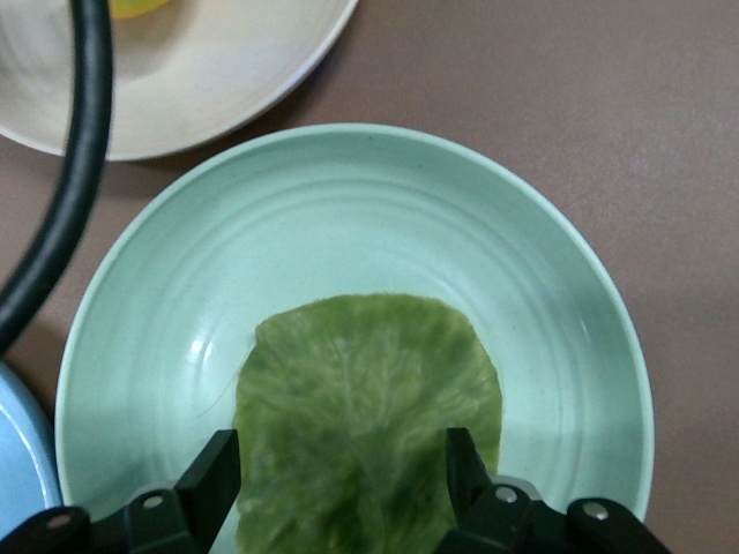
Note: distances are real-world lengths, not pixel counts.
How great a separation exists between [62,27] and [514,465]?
0.252 m

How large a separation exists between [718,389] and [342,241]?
147mm

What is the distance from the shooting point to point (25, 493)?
168mm

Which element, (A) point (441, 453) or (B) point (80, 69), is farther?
(A) point (441, 453)

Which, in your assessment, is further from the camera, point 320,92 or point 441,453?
point 320,92

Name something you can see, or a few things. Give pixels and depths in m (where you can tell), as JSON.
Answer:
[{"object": "black cable", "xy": [81, 150]}, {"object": "dark green lettuce leaf", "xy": [364, 392], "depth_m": 0.156}, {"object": "mint green plate", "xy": [346, 208], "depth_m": 0.168}]

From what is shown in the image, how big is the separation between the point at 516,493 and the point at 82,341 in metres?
0.147

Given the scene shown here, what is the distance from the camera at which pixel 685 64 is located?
0.168m

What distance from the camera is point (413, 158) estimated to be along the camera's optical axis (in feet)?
0.501

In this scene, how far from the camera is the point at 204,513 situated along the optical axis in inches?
4.84

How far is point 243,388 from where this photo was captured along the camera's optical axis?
16.2 centimetres

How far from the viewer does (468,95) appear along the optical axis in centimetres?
17.5

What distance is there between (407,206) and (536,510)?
104mm

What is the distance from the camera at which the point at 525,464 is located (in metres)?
0.155

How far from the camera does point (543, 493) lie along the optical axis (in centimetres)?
15.2

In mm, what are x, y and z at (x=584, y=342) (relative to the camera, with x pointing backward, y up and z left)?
(-150, -21, -72)

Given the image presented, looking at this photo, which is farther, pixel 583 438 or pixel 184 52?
pixel 184 52

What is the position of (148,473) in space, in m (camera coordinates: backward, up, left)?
(-0.162, -0.072, 0.082)
